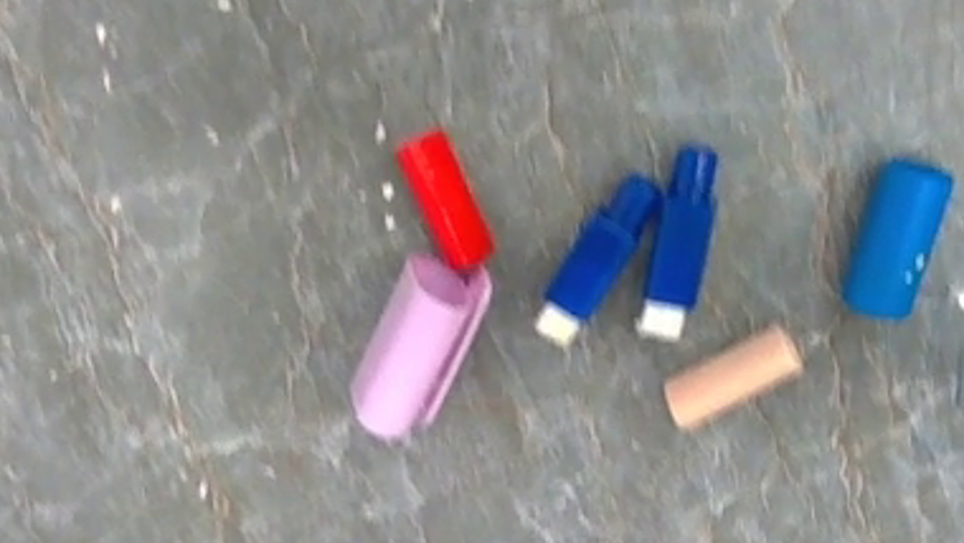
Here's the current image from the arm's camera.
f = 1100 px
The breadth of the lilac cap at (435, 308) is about 2.1 centimetres.
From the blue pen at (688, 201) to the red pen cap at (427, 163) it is 5.9 centimetres.
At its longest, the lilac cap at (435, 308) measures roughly 4.2 centimetres.
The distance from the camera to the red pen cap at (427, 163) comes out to 24.6 centimetres.
